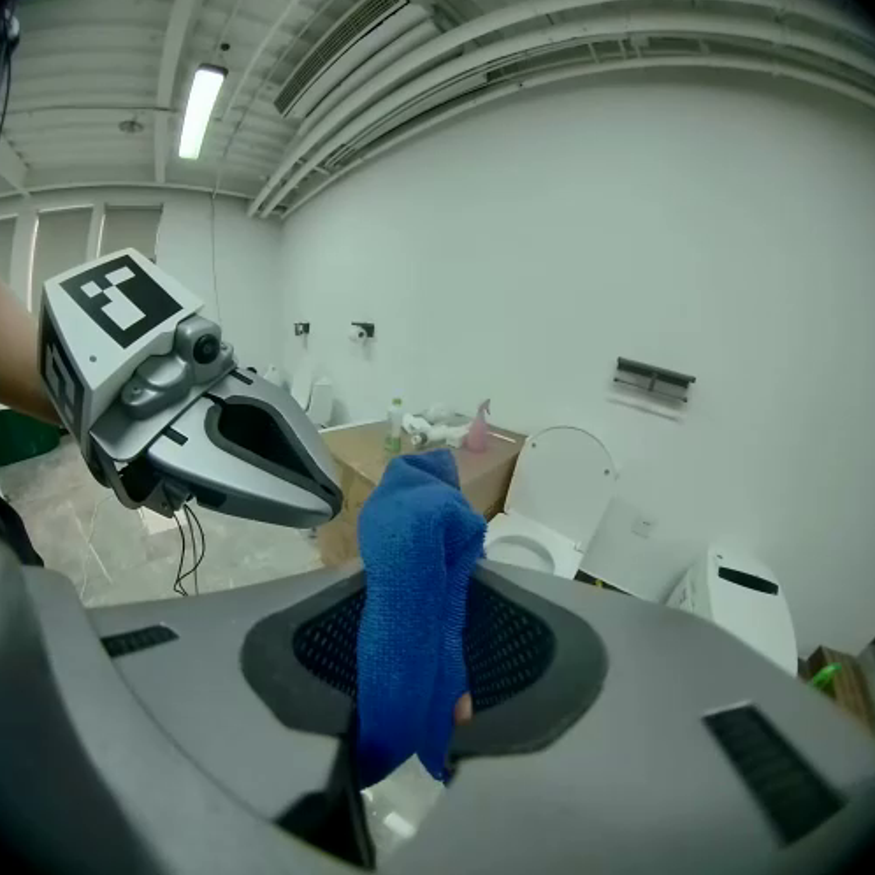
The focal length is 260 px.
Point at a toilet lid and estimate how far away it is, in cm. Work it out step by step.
Location: (561, 487)
Edges: (518, 458), (608, 499)
Size in pixels = √((608 − 518)² + (499 − 458)²) = 99 px
Physical size ≈ 36.8 cm
Distance from the camera = focal length × physical size / size in pixels = 260 × 36.8 / 99 = 96.6 cm
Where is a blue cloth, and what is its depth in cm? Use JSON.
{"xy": [420, 531], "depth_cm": 7.4}
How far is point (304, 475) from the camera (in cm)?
14.8
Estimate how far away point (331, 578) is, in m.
0.081
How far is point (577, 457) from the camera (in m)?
0.878
